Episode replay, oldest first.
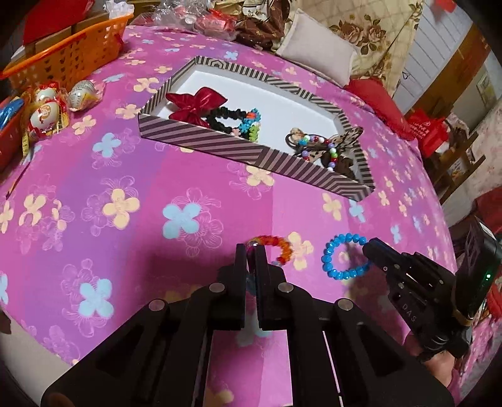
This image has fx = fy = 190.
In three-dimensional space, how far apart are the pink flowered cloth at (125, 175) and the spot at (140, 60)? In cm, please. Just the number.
34.4
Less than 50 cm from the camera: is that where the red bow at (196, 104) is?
Yes
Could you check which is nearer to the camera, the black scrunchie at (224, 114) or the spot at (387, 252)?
spot at (387, 252)
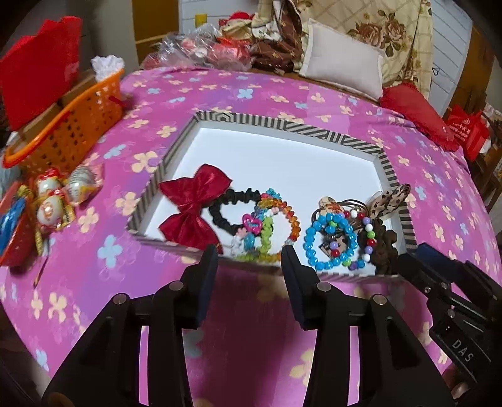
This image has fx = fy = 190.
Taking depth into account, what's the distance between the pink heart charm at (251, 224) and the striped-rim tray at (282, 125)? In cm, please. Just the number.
18.0
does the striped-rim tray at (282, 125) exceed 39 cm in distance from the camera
No
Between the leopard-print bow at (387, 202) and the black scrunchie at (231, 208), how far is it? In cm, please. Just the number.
19.2
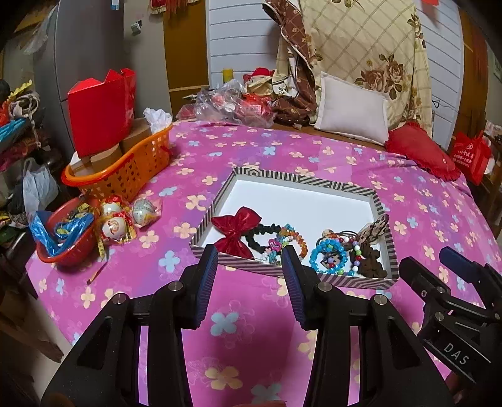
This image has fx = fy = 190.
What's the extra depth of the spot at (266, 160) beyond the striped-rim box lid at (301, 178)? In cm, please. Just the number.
12.5
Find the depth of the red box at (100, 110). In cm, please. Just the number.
27.0
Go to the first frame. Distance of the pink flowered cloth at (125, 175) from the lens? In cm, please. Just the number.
16.9
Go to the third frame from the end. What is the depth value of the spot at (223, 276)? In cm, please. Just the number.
9.0
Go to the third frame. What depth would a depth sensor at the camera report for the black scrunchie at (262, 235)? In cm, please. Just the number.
32.8
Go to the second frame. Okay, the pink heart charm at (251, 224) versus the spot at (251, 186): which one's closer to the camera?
pink heart charm at (251, 224)
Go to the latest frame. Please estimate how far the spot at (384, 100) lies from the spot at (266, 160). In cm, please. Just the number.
89.3
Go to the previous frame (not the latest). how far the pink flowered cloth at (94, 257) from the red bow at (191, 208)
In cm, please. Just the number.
14.3
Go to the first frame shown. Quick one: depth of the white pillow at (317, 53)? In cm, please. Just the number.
67.0
